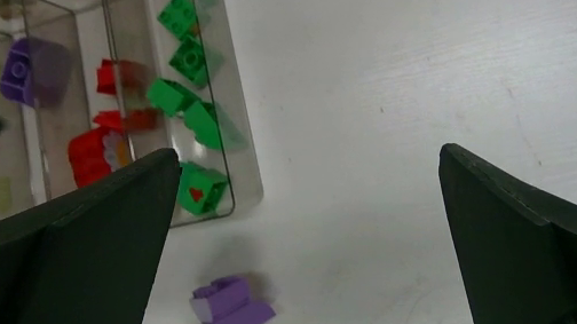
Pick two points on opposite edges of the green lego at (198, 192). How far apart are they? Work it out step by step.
Real span ≈ 3.7 cm
Edges: (192, 213), (206, 168)
Apparent span = sqrt((206 - 192)^2 + (213 - 168)^2) = 47 px
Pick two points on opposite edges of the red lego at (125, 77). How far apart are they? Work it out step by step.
Real span ≈ 4.4 cm
Edges: (97, 77), (145, 77)
Apparent span = 145 - 97 = 48 px
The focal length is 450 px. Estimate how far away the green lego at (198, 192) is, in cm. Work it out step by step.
Depth = focal length * real span / apparent span = 450 * 3.7 / 47 = 35.4 cm
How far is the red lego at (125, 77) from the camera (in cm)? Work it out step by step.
Depth = focal length * real span / apparent span = 450 * 4.4 / 48 = 41.3 cm
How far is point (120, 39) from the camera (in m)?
0.375
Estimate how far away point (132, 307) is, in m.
0.113
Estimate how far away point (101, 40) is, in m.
0.436
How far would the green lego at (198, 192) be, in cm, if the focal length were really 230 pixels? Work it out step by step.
Depth = focal length * real span / apparent span = 230 * 3.7 / 47 = 18.1 cm
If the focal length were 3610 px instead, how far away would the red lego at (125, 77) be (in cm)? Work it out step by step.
Depth = focal length * real span / apparent span = 3610 * 4.4 / 48 = 330.9 cm
